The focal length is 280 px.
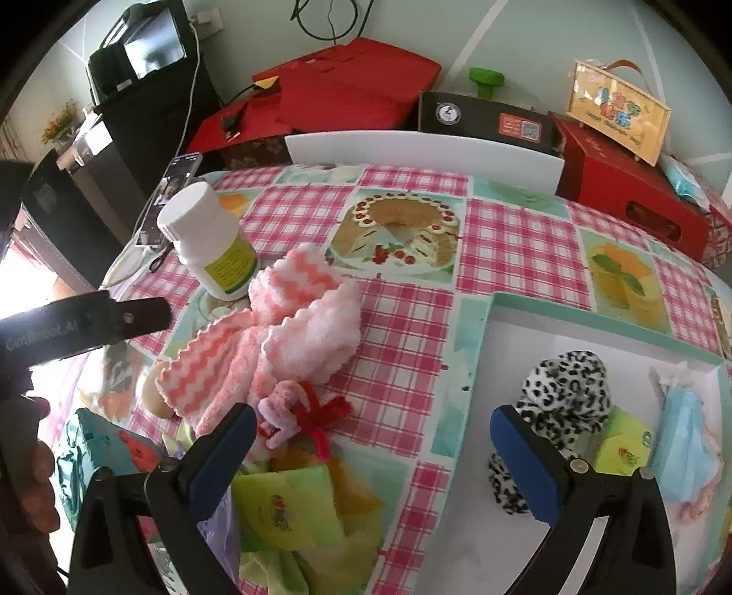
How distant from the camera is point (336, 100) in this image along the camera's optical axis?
0.982 ft

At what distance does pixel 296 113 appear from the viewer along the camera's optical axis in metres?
0.333

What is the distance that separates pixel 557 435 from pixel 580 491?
0.091m

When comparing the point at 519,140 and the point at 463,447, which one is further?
the point at 519,140

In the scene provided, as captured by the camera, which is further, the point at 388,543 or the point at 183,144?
the point at 183,144

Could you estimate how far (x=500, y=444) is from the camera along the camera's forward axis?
9.2 cm

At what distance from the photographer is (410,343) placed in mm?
192

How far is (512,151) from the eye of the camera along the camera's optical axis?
27.3cm

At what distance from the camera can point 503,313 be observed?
0.582 feet

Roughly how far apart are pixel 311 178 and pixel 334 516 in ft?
1.136

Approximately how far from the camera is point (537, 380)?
0.422 ft

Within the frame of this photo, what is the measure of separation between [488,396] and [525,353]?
42mm

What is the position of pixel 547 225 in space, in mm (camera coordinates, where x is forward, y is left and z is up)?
(234, -180, 99)

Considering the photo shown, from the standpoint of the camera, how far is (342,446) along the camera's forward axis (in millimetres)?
160

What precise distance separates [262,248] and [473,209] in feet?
0.713

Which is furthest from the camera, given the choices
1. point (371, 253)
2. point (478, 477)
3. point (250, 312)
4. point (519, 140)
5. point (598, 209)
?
point (598, 209)

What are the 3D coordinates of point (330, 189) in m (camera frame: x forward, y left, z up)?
(0.295, 0.047, 0.153)

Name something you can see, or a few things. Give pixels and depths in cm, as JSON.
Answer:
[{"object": "white bottle", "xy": [211, 238], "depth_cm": 17.9}]
